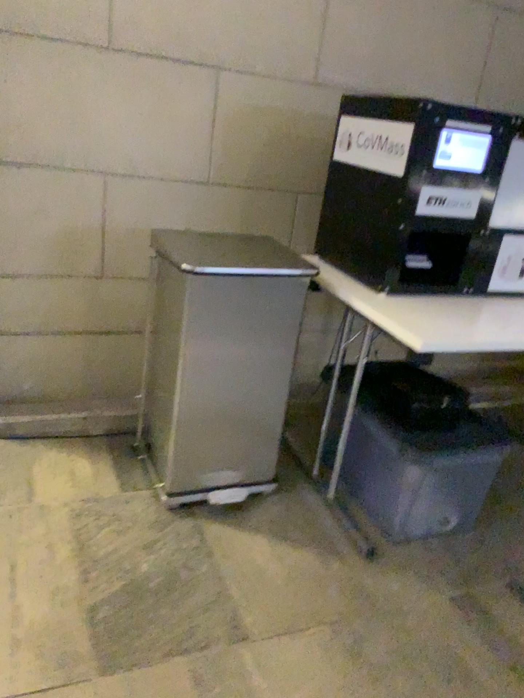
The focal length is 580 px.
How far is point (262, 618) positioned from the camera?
143 centimetres

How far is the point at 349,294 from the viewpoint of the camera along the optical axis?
5.28 ft

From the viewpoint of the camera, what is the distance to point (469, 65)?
2.37 meters

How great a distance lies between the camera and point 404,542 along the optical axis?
177 centimetres

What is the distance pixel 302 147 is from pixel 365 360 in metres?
0.87

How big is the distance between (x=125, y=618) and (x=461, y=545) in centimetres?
105

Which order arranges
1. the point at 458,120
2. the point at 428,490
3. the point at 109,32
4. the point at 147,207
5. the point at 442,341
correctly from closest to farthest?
the point at 442,341, the point at 458,120, the point at 428,490, the point at 109,32, the point at 147,207

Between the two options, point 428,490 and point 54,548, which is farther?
point 428,490

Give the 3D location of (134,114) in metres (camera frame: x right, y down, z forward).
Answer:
(-0.44, -0.78, 1.99)

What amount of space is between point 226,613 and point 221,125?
1616 mm

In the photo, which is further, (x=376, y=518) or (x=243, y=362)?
(x=376, y=518)

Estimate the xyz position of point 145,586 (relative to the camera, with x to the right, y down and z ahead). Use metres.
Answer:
(-0.29, 0.62, 1.46)

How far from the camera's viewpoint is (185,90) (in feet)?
6.63

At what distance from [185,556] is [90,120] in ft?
4.70

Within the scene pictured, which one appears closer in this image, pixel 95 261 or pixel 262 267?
pixel 262 267

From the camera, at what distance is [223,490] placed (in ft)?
5.96

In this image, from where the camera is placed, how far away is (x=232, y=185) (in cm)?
221

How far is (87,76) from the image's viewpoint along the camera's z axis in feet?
6.21

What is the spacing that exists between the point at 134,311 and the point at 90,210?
1.39ft

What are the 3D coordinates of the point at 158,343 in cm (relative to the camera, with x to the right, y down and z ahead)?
(-35, 1, 197)

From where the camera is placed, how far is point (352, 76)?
7.25ft

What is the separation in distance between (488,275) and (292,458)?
954mm

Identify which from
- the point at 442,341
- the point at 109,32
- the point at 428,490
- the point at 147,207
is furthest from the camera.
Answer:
the point at 147,207
